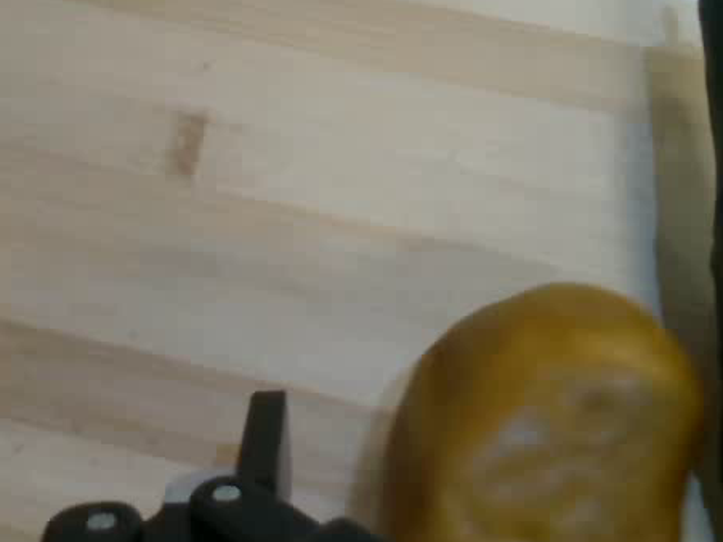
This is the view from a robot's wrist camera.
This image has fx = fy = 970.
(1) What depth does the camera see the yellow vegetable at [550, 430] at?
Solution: The camera is separated from the yellow vegetable at [550, 430] by 186 mm.
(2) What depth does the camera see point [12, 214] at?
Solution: The camera is separated from point [12, 214] by 255 mm.
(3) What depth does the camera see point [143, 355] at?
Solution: The camera is separated from point [143, 355] by 243 mm.
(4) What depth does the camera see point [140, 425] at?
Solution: The camera is separated from point [140, 425] by 237 mm.
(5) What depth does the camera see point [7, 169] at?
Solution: The camera is separated from point [7, 169] by 260 mm.
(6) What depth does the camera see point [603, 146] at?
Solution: The camera is separated from point [603, 146] by 270 mm.
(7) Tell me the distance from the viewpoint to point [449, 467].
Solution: The distance between the lens and point [449, 467] is 184 mm.
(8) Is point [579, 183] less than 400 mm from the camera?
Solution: Yes
